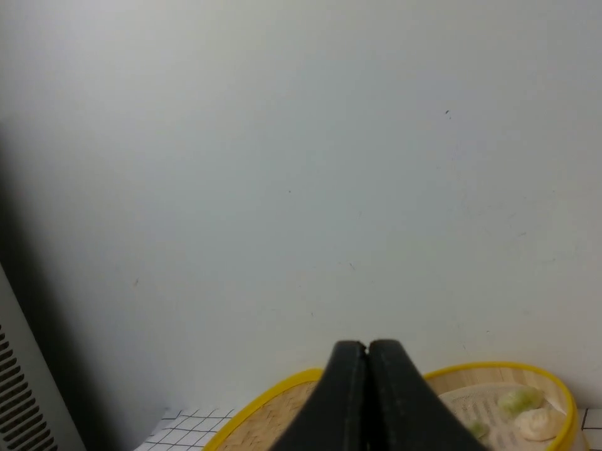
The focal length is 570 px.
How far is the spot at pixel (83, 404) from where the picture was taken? Roughly 132.9 cm
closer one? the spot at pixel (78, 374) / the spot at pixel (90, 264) The spot at pixel (90, 264)
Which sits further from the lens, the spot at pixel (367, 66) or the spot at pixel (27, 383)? The spot at pixel (27, 383)
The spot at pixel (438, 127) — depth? Roughly 65.5 cm
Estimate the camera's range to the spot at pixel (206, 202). Roughly 89.5 cm
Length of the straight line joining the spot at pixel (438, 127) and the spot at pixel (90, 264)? Roughly 74.3 cm
